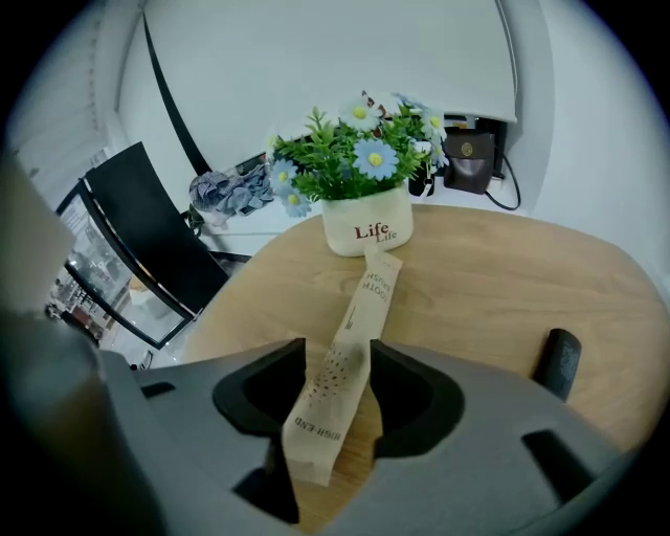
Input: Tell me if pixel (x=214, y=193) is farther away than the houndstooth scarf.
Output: Houndstooth scarf not visible
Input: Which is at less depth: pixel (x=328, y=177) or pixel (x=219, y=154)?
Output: pixel (x=328, y=177)
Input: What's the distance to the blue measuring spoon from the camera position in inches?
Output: Can't see any blue measuring spoon
